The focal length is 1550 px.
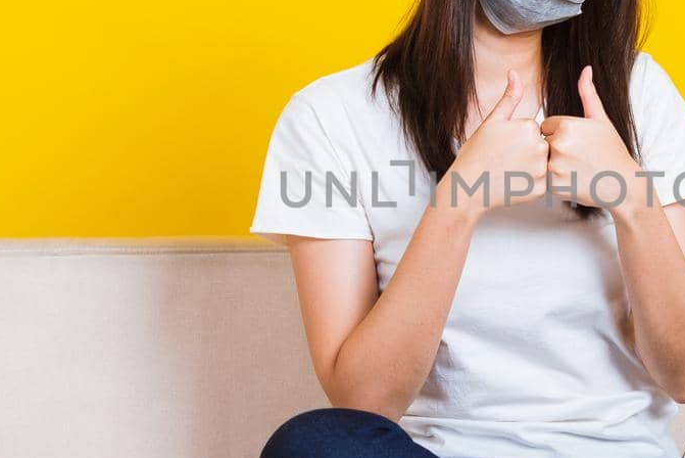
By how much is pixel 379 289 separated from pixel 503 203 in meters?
0.28

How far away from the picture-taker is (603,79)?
196 cm

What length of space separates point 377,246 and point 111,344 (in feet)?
1.77

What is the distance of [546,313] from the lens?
1.82 meters

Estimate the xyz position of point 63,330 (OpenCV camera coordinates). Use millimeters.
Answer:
(-395, 144, 2276)

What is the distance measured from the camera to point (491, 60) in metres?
1.95

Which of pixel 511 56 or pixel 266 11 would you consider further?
pixel 266 11

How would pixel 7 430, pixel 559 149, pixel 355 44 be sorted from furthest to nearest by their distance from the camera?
1. pixel 355 44
2. pixel 7 430
3. pixel 559 149

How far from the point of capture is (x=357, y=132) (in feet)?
6.28

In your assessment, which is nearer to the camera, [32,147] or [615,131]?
[615,131]

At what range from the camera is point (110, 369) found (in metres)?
2.26

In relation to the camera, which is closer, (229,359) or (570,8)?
(570,8)

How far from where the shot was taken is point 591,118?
1775 millimetres

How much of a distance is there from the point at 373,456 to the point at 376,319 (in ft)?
0.68

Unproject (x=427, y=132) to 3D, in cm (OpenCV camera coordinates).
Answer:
(10, -12, 188)

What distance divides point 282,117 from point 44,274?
0.54m

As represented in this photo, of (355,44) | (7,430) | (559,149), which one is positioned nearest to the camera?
(559,149)

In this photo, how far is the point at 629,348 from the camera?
186cm

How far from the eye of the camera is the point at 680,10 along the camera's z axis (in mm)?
2942

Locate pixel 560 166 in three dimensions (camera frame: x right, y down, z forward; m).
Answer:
(0.24, -0.07, 1.69)

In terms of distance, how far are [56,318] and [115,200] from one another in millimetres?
764

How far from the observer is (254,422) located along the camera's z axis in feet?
7.38

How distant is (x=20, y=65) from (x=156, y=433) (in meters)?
1.04
